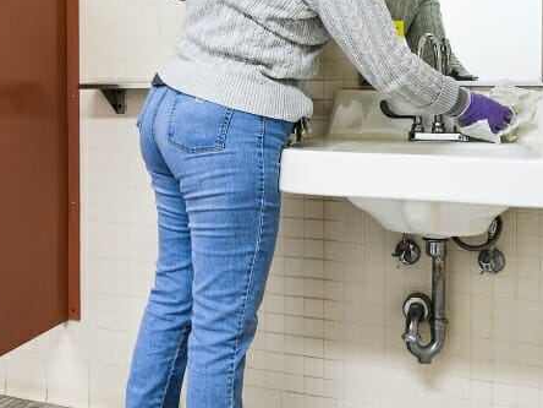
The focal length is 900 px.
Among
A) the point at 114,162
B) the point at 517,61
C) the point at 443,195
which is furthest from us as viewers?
the point at 114,162

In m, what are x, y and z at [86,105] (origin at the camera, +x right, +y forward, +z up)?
(-0.51, 2.44, 0.27)

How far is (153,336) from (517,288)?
839 mm

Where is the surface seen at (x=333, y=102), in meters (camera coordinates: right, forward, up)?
(0.15, 2.20, 0.25)

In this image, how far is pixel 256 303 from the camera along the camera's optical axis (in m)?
1.84

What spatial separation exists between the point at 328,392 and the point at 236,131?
868 mm

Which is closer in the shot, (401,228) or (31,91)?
(401,228)

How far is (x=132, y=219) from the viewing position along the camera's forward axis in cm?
243

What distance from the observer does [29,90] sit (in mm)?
2228

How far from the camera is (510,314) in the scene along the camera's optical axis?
2.16 m

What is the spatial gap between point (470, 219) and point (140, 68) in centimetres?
101

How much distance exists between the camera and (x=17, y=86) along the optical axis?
217cm

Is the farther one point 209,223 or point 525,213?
point 525,213

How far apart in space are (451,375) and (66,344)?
1050 mm

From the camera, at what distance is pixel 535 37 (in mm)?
2038

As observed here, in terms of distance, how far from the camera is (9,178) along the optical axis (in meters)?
2.15

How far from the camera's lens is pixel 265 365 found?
7.75ft

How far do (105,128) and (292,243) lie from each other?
0.60m

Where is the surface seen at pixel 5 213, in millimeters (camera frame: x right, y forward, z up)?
(-646, 2150, -25)

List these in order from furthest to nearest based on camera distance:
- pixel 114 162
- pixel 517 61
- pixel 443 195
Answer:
pixel 114 162 > pixel 517 61 > pixel 443 195

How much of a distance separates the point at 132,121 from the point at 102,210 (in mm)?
260

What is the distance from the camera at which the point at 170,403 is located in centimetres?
203

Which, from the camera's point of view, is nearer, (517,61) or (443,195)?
(443,195)
